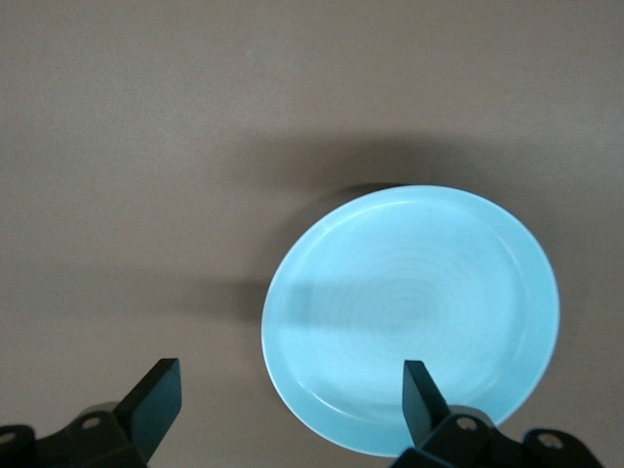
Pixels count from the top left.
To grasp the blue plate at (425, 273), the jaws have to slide right.
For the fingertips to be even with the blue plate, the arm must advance 8.4 centimetres.
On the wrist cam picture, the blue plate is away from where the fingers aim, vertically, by 3.2 centimetres up.
